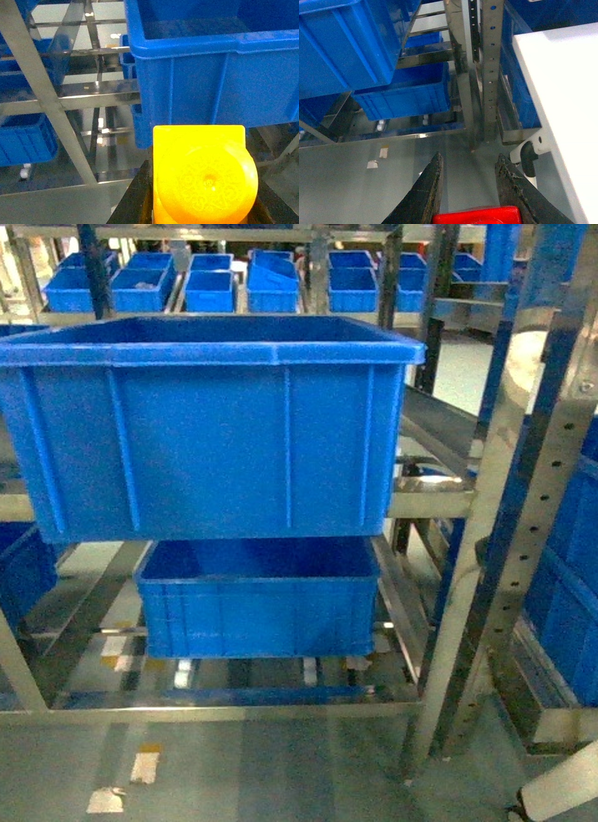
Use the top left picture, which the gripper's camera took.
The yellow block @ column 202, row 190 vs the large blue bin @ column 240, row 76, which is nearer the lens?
the yellow block
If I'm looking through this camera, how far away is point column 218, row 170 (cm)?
6.6 cm
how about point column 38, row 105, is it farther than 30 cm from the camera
yes
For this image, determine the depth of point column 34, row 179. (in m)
0.956 m
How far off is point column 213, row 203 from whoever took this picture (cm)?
6.4 cm
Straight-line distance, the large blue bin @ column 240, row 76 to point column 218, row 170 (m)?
0.280 m
